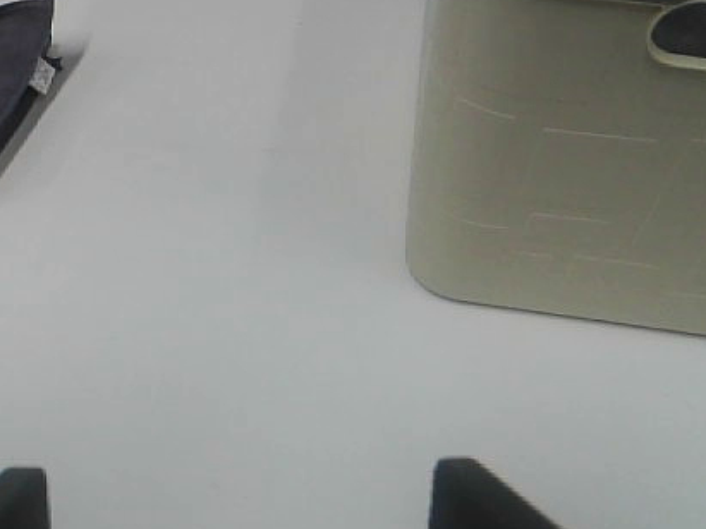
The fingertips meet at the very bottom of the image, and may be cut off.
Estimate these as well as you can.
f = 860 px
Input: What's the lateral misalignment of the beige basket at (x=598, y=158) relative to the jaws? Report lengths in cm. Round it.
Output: Just about 16 centimetres to the right.
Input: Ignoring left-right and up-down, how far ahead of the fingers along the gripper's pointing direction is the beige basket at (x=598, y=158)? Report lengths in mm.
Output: Close to 261 millimetres.
